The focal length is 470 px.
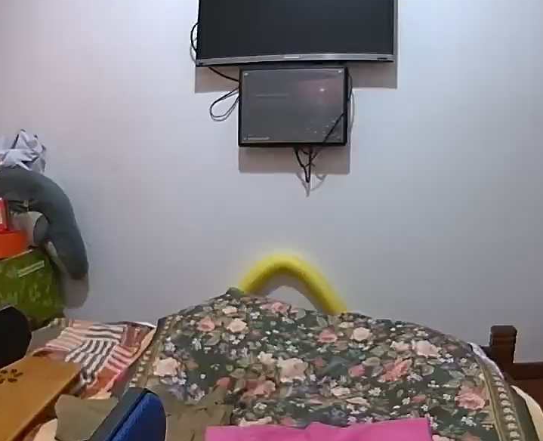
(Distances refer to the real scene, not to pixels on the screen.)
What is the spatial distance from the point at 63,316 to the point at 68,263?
0.908 ft

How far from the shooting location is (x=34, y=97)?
1916mm

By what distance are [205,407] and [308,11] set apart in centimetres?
140.8

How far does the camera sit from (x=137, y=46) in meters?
1.81

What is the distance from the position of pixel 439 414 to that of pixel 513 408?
12.1 centimetres

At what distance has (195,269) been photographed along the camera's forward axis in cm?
189.0

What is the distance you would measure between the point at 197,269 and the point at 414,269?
867 millimetres

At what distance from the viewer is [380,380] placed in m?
0.77

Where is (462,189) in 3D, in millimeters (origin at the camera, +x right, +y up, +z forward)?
(722, 130, 1680)

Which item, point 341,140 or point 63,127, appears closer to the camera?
point 341,140

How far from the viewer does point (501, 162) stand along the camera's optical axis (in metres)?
1.64

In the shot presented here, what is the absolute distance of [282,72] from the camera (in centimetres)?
165.5

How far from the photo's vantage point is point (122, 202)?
1.90 metres

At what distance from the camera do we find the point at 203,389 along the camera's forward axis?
86.7 centimetres

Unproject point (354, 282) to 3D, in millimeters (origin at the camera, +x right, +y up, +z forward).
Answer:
(322, -243, 1795)

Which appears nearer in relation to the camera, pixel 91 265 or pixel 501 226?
pixel 501 226

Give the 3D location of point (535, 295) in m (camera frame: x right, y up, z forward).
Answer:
(1.084, -0.299, 1.692)

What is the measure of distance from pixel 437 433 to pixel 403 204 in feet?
4.04

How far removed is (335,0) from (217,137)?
2.259 feet

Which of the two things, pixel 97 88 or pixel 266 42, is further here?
pixel 97 88

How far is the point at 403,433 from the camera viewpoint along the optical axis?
563 mm
